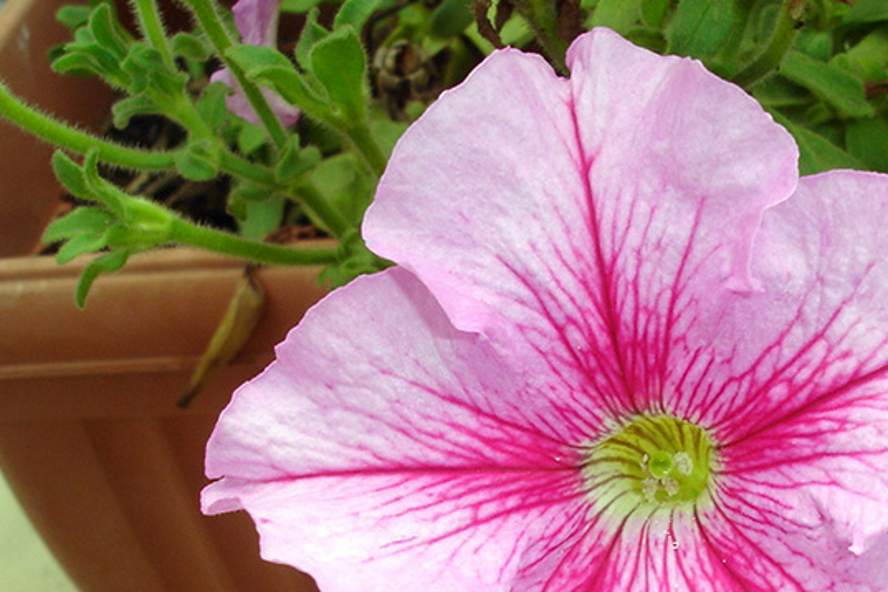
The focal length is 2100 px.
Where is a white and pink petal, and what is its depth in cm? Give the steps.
Position in the image: (584, 207)
Endpoints: (362, 227), (794, 184)
Apparent size = √((794 − 362)² + (227 − 184)²) = 434 px
Physical size ≈ 4.4 cm
Depth = focal length × physical size / apparent size = 2100 × 4.4 / 434 = 21.3 cm
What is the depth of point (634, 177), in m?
0.215
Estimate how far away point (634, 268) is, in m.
0.220
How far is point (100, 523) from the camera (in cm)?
31.3
